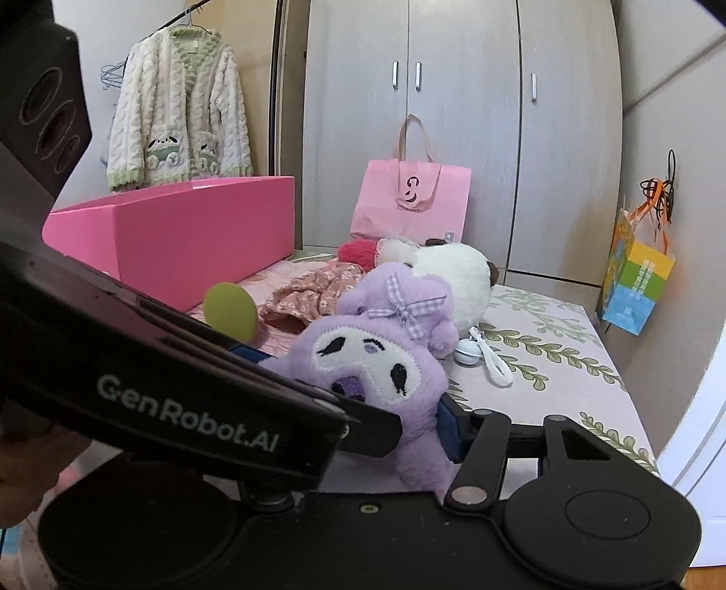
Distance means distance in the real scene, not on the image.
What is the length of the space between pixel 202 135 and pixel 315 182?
46.4cm

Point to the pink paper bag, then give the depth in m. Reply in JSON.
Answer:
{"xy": [412, 199], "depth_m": 0.900}

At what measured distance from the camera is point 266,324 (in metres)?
0.266

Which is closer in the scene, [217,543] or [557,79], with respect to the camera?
[217,543]

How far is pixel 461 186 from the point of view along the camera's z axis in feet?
2.809

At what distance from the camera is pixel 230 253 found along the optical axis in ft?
1.090

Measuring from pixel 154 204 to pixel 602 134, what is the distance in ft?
3.740

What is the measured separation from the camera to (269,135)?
0.818m

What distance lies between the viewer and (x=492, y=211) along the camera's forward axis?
0.952 meters

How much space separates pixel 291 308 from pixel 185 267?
4.74 inches

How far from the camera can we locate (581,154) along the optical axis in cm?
78.6

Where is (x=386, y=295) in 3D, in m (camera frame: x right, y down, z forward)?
(0.009, -0.012, 0.150)

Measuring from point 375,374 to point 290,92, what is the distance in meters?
1.386

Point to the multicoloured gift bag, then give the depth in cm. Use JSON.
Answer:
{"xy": [635, 285], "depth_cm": 53.2}

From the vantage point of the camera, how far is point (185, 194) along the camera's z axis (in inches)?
9.81

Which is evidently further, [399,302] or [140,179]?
[140,179]

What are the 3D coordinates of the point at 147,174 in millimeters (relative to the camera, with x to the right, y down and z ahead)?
(-709, -473, 844)

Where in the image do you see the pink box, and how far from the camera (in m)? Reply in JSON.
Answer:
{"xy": [182, 235], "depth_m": 0.259}

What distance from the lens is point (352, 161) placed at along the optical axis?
1011 millimetres
